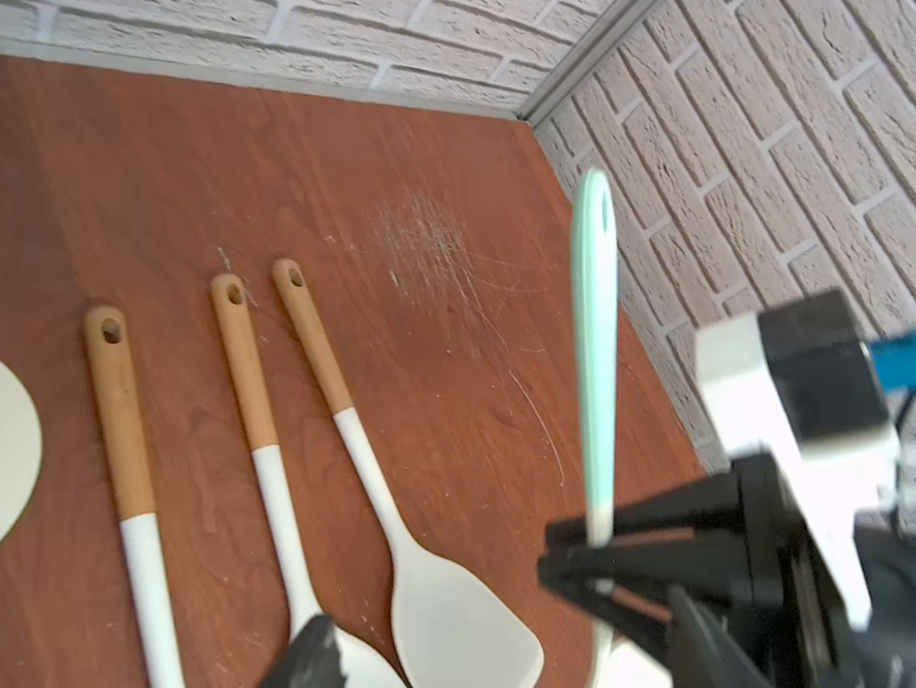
Q: how much further does the gripper need to advance to be level with the spatula at (469, 651)
I need it in inches.
A: 7.7
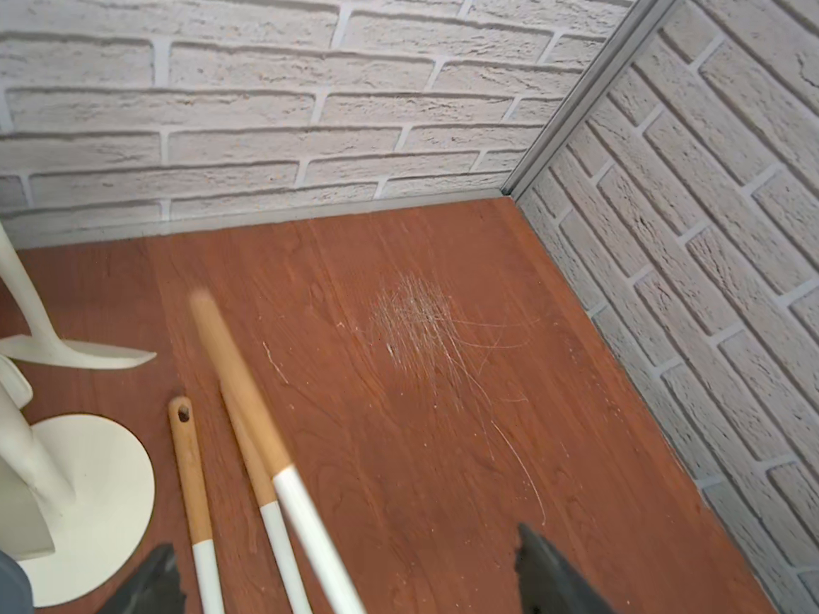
Q: how much further does the gripper need to advance to be level with the handle at (178, 409)
I need it in inches.
A: 11.7
